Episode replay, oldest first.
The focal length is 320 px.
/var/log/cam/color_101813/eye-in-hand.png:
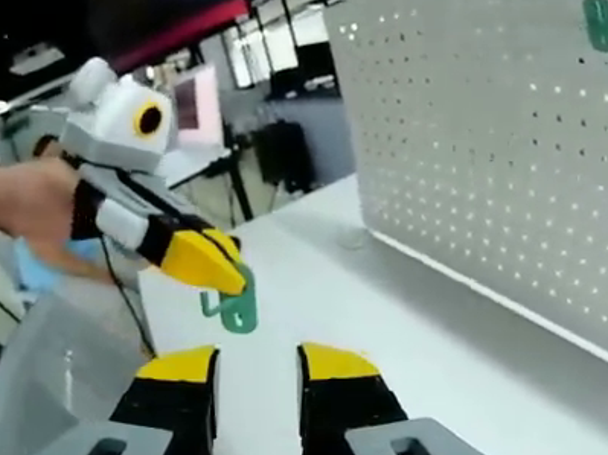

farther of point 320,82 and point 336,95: Point 320,82.
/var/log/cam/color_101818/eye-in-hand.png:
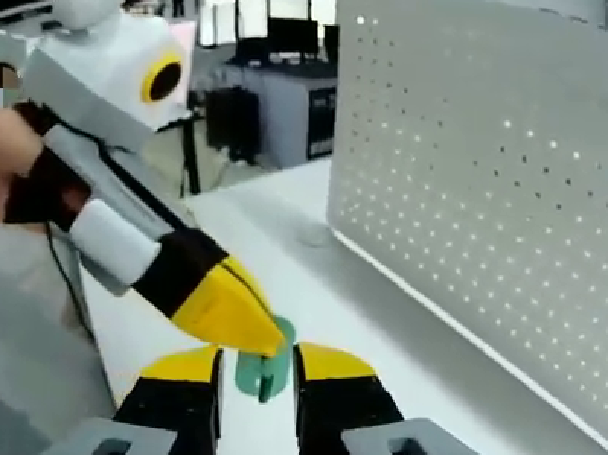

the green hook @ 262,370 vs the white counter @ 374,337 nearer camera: The green hook.
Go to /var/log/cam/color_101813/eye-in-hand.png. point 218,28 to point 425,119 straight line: 522 millimeters.
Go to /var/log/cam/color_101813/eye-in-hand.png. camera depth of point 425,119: 348 millimeters.
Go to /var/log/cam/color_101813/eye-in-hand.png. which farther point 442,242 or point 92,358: Point 442,242.
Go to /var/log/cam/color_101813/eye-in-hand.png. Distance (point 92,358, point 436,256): 460 millimeters.
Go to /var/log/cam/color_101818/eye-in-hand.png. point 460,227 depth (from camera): 341 millimeters.
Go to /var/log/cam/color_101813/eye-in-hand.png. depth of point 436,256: 434 millimeters.
